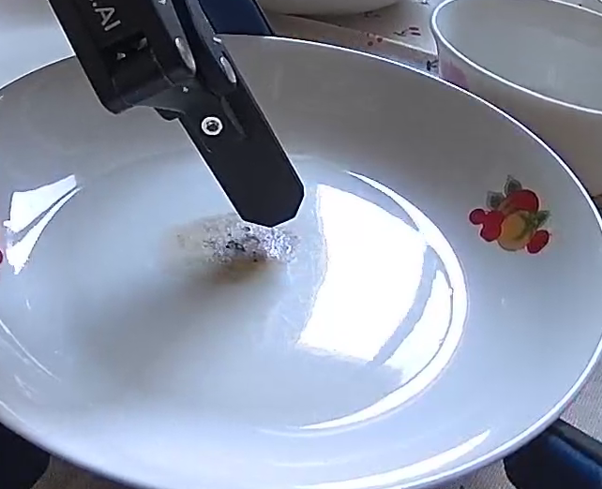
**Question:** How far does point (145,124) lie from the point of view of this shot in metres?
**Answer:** roughly 0.202 m

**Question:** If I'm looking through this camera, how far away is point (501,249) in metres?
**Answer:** roughly 0.174 m

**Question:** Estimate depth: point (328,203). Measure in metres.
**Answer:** roughly 0.193 m

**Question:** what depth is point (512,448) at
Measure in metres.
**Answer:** roughly 0.105 m

